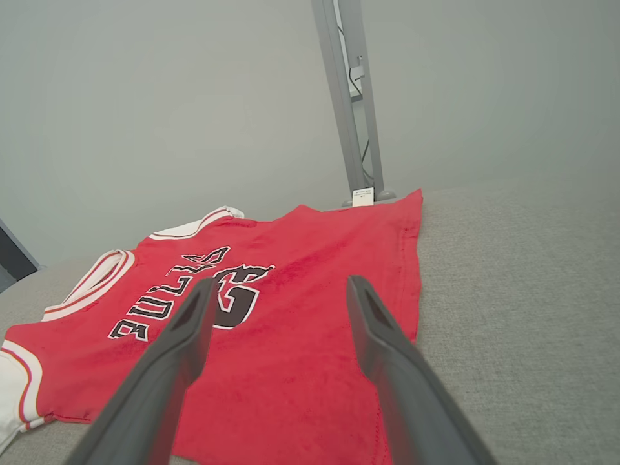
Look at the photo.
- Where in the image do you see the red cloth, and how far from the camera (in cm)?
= (285, 361), 20.9 centimetres
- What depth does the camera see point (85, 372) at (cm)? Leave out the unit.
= 23.3
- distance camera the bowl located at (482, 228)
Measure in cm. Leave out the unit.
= No bowl in this image.
